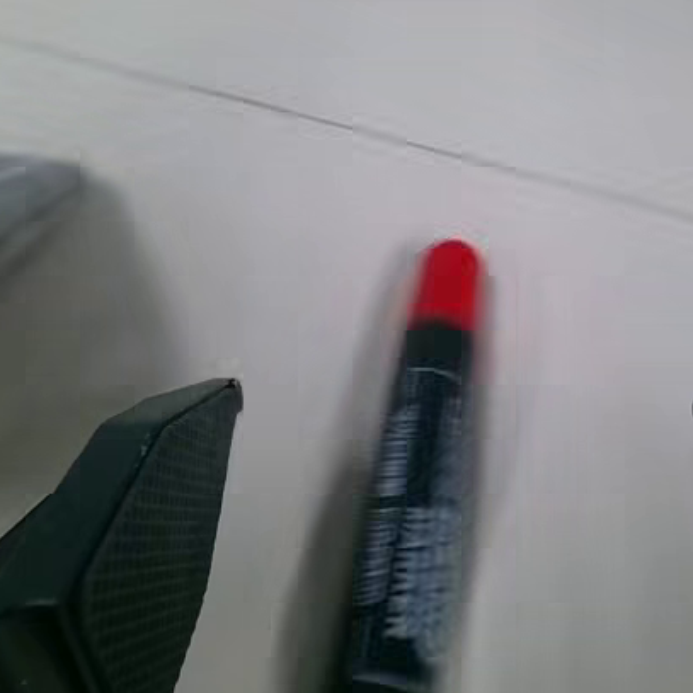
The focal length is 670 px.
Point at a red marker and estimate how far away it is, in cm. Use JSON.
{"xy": [409, 566], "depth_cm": 11.3}
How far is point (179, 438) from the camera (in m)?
0.076
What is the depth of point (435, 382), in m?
0.138
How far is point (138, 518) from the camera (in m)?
0.066
